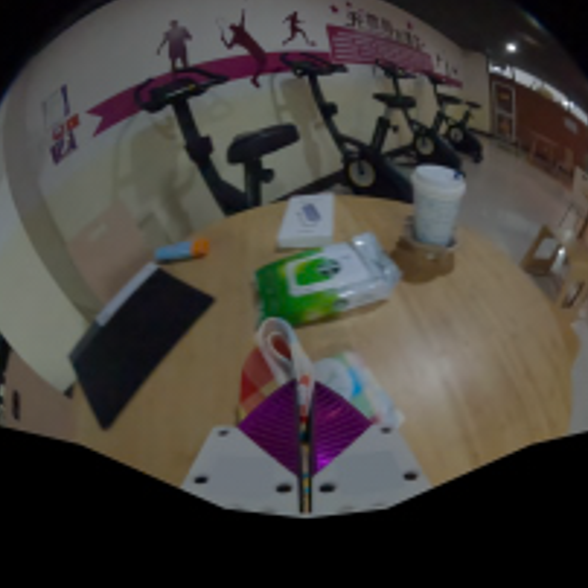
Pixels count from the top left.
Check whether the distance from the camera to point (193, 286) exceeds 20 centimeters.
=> Yep.
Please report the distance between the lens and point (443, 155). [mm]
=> 2215 millimeters.
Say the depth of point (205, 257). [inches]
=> 21.1 inches.
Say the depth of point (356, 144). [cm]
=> 167.1 centimeters.
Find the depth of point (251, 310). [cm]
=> 40.5 centimeters.
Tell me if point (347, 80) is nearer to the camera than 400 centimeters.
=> Yep.
